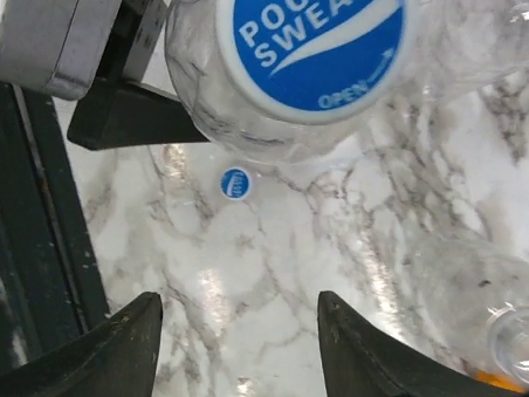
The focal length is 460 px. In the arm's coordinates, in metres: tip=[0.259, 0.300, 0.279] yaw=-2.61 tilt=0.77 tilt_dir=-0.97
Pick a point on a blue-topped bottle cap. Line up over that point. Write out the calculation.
Blue-topped bottle cap: at (315, 29)
Going straight down, the gripper lands at: (270, 232)
Error right in the picture ≈ 0.020 m
Error up in the picture ≈ 0.058 m
Picture right, in the arm's axes = (cos(yaw), sin(yaw)) = (cos(-2.61), sin(-2.61)) = (-0.862, -0.507)
Picture up, in the arm's axes = (-sin(yaw), cos(yaw)) = (0.507, -0.862)
Move = error right * picture right + error up * picture up = 0.020 * (-0.862, -0.507) + 0.058 * (0.507, -0.862) = (0.012, -0.060) m
New position = tip + move = (0.259, 0.300) + (0.012, -0.060) = (0.271, 0.240) m
Distance to move = sqrt(0.012^2 + (-0.060)^2) = 0.061 m
Lined up before moving (within 0.02 m)? 0.061 >= 0.02, so no
